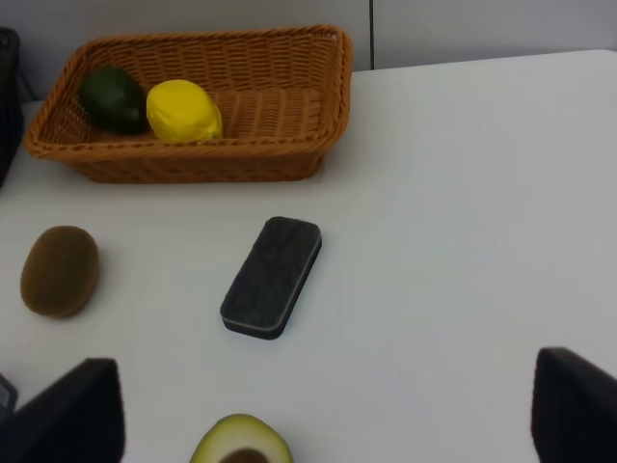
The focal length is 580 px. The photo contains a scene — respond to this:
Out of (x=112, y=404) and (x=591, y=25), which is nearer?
(x=112, y=404)

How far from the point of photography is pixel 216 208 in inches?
21.55

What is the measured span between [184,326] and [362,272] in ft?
0.493

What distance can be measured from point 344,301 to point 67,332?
0.224 meters

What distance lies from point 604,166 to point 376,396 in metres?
0.308

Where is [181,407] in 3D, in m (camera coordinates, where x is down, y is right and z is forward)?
(0.122, -0.089, 0.416)

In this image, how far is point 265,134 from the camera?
24.02 inches

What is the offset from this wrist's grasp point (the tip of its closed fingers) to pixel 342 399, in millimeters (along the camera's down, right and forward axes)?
(84, 20, 286)

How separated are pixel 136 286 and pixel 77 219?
0.114m

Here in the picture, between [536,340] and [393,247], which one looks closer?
[536,340]

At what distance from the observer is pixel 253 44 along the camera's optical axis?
0.635m

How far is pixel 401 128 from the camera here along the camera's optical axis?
1.957 ft

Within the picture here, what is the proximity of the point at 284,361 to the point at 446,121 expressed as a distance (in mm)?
312

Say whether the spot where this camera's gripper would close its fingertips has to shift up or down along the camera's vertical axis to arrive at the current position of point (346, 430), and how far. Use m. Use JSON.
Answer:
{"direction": "down", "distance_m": 0.100}

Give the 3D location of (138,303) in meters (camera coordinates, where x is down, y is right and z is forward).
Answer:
(0.056, -0.139, 0.482)

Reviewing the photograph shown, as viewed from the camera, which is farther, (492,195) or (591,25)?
(591,25)

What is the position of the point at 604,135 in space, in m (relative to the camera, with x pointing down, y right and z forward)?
(-0.095, 0.283, 0.557)

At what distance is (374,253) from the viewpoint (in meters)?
0.490

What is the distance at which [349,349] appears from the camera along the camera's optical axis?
43.2 centimetres

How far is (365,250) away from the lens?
494 mm

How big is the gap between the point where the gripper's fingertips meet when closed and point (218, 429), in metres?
0.269

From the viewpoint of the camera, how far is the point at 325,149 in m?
0.503

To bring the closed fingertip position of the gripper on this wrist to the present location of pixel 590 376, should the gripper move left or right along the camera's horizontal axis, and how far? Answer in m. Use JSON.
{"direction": "right", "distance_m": 0.044}

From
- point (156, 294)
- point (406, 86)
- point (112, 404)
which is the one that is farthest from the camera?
point (406, 86)

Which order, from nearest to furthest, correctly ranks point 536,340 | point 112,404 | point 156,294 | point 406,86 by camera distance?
1. point 112,404
2. point 536,340
3. point 156,294
4. point 406,86

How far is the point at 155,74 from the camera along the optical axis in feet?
2.198

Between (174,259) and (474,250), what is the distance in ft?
0.843
